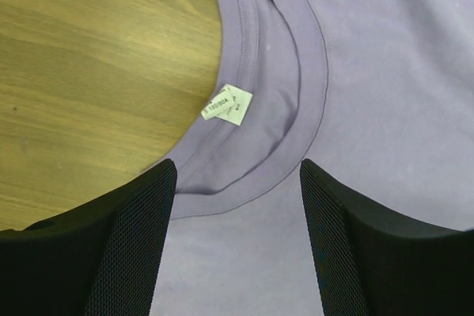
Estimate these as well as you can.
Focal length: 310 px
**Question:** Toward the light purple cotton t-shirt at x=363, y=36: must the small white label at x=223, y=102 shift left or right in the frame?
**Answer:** right

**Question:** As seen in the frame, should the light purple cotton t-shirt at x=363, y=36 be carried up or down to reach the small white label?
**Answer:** down

